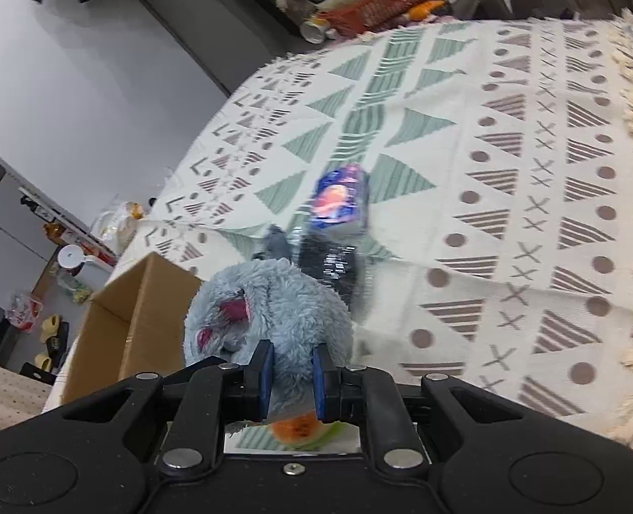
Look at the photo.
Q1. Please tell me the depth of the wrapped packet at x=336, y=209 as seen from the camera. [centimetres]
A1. 33.5

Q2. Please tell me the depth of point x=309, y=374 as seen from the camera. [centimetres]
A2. 13.6

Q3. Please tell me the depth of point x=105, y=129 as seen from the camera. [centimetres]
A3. 130.7

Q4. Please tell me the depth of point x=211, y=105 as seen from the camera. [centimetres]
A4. 166.3

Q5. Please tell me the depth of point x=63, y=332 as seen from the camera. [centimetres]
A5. 159.0

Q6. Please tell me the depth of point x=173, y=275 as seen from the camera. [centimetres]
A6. 37.1

